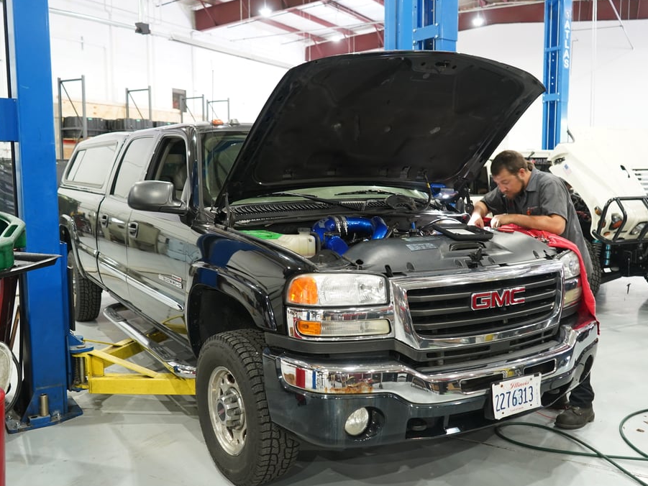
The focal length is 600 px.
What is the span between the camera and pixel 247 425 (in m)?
2.38

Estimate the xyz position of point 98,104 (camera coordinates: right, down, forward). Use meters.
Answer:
(-4.23, -2.61, 11.40)

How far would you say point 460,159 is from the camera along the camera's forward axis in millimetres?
3641

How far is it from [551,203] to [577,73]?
11.8m

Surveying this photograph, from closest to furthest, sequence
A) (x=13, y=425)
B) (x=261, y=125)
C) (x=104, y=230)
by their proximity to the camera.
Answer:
1. (x=261, y=125)
2. (x=13, y=425)
3. (x=104, y=230)

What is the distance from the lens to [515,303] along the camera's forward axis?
244 centimetres

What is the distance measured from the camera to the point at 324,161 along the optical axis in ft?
10.8

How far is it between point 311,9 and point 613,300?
1169 cm

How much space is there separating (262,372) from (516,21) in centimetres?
1427

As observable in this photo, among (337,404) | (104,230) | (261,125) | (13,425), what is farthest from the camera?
(104,230)

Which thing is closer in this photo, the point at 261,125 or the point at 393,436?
the point at 393,436

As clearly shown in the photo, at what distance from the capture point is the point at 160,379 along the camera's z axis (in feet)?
10.4

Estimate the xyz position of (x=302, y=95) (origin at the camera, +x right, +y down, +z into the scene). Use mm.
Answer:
(-95, -651, 2656)

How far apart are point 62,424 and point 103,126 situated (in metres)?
8.23

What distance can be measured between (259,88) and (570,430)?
15.8 metres

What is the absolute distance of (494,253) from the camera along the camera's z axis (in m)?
2.62

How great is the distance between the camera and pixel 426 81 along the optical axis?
2913 millimetres

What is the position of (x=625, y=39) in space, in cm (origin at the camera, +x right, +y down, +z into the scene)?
(679, -459, 1333)

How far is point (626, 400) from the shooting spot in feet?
11.7

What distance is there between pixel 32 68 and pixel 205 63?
44.6ft

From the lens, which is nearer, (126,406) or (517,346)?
(517,346)

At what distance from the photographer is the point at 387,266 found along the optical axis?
232 centimetres

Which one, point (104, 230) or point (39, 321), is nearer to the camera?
point (39, 321)
